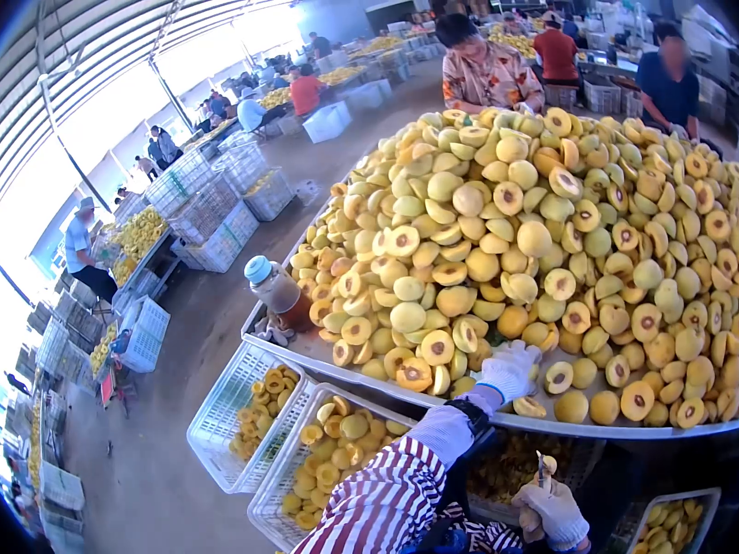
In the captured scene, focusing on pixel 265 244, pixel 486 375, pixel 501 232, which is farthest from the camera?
pixel 265 244

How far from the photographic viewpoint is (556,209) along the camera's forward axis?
0.458 metres

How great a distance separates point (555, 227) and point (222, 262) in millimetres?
2045

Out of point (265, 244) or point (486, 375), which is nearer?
point (486, 375)

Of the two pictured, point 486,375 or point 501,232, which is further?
point 501,232

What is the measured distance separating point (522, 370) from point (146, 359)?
2138mm

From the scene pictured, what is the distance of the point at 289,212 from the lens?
2.181 meters

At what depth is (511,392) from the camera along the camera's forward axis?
388 millimetres

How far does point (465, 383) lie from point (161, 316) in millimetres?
2193

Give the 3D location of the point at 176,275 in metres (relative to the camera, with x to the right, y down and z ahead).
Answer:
(-1.837, -0.011, 2.261)

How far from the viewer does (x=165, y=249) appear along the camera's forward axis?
92.70 inches

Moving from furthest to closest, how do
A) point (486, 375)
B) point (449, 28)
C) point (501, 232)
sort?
point (449, 28), point (501, 232), point (486, 375)

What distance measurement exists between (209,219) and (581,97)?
3.407m

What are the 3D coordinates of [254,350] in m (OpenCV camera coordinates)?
(-0.464, 0.297, 1.058)

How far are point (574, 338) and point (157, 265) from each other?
10.484 ft

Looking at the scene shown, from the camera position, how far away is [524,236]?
47.1cm

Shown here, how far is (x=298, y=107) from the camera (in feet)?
8.928

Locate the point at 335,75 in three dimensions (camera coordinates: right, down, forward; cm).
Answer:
(-54.1, -312.1, 358.2)

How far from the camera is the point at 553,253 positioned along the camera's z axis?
0.489 m

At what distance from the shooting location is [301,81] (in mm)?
2697

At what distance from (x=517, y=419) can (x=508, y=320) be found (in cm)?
21.1

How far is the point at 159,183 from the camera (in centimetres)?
154.8
